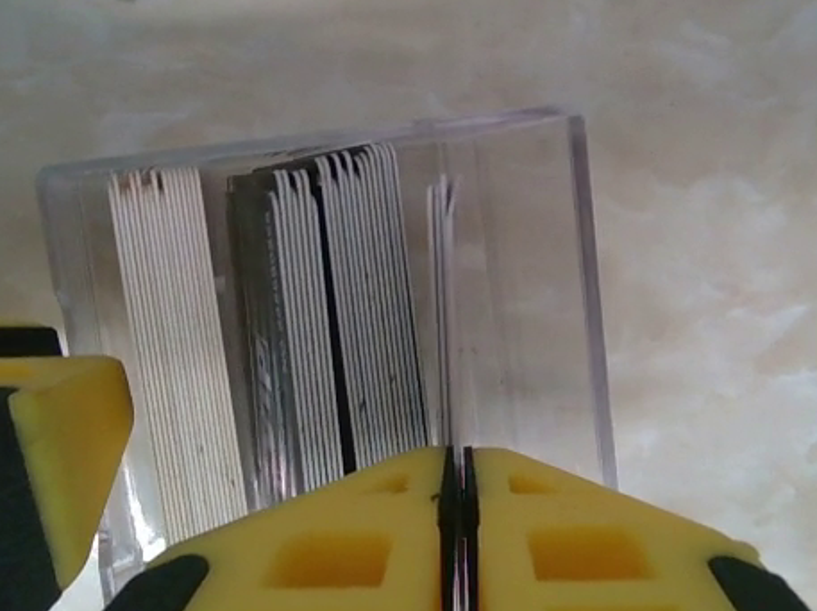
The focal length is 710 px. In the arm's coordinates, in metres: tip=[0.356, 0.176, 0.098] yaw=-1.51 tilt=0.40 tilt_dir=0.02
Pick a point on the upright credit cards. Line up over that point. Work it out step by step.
Upright credit cards: pixel (333, 317)
Where the gripper would land: (454, 336)
Offset right in the picture ≈ -0.020 m
Offset up in the picture ≈ 0.019 m
Picture right, in the arm's axes = (cos(yaw), sin(yaw)) = (cos(-1.51), sin(-1.51)) = (0.061, -0.998)
Picture up, in the arm's axes = (-sin(yaw), cos(yaw)) = (0.998, 0.061)
Move = offset right · picture right + offset up · picture up = -0.020 · (0.061, -0.998) + 0.019 · (0.998, 0.061) = (0.018, 0.021) m
Target = tip + move = (0.356, 0.176) + (0.018, 0.021) = (0.374, 0.197) m
Distance to move = √(0.018² + 0.021²) = 0.028 m
Lined up before moving (within 0.02 m)? 0.028 ≥ 0.02, so no
